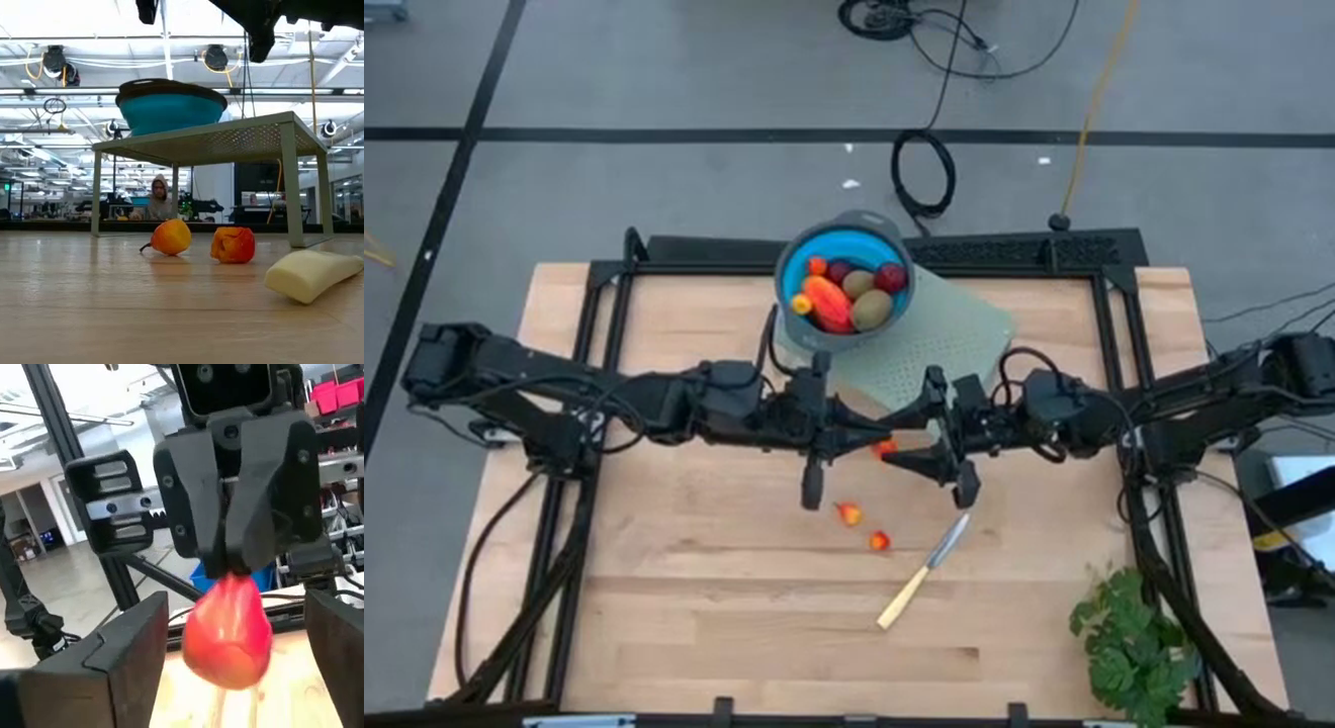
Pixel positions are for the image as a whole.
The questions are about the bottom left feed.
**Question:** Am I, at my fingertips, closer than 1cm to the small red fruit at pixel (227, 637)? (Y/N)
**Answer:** N

